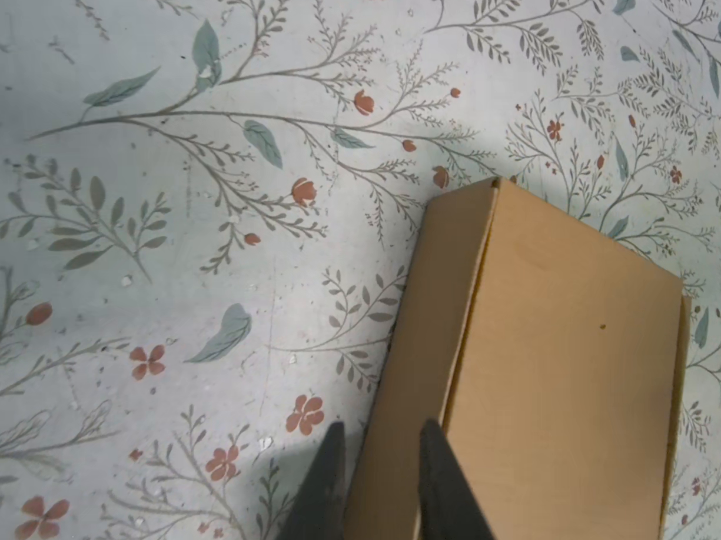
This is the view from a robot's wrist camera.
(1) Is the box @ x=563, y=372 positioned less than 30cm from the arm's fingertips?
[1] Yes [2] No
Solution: [1]
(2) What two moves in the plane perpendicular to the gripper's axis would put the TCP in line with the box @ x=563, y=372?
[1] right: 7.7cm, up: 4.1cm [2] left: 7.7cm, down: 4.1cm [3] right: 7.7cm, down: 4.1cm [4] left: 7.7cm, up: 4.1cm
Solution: [3]
